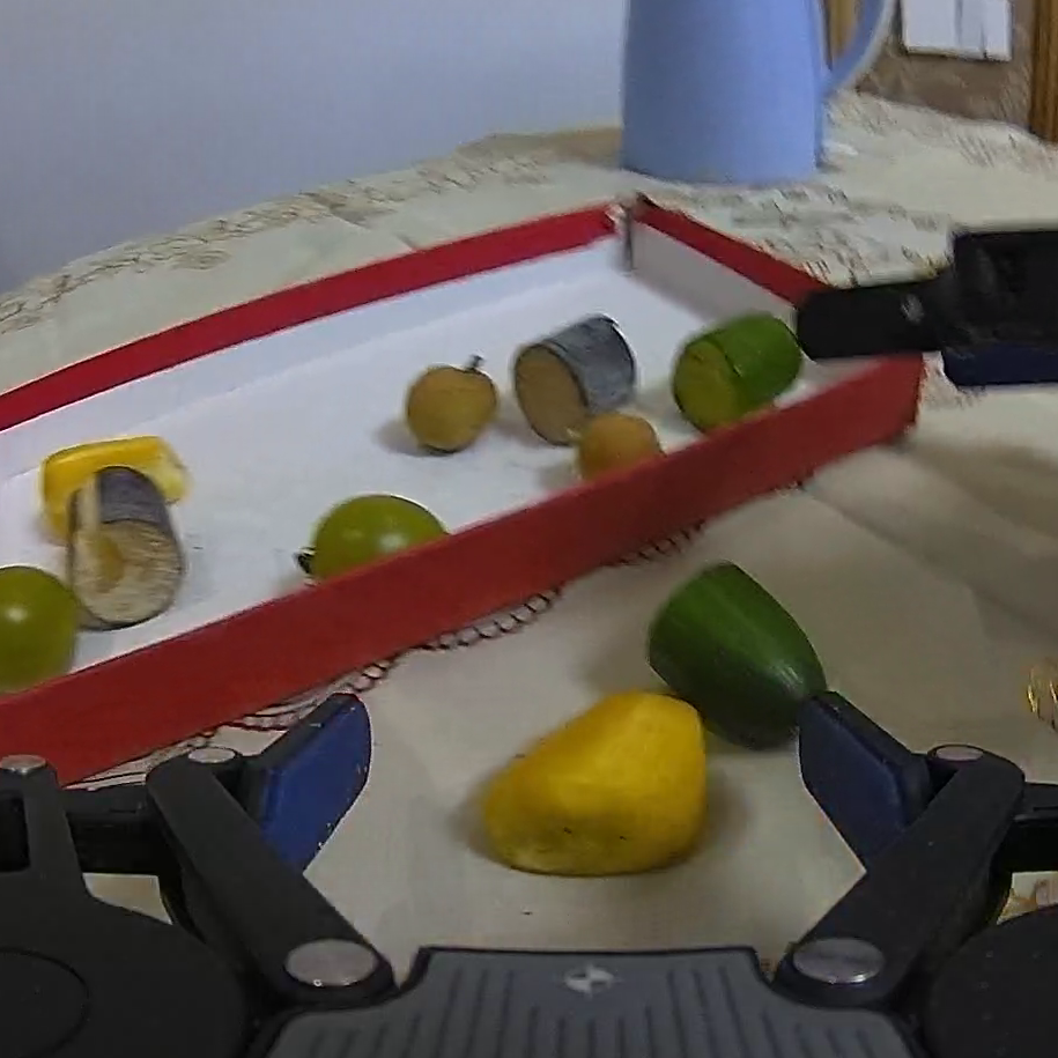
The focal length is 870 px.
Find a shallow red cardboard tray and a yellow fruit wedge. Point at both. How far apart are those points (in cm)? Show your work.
Shallow red cardboard tray: at (116, 710), depth ~ 17.4 cm
Yellow fruit wedge: at (604, 793), depth ~ 15.1 cm
Difference in the image plane ~ 11.2 cm
Depth difference = 17.4 - 15.1 = 2.3 cm
Straight-line distance = sqrt(difference in the image plane**2 + depth difference**2) = sqrt(11.2**2 + 2.3**2) = 11.4 cm
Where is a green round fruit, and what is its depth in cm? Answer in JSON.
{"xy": [19, 621], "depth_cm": 18.6}
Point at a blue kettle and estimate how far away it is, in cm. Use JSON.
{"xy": [725, 83], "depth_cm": 54.1}
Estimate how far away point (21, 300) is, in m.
0.47
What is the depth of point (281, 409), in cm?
31.9
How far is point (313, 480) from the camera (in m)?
0.28
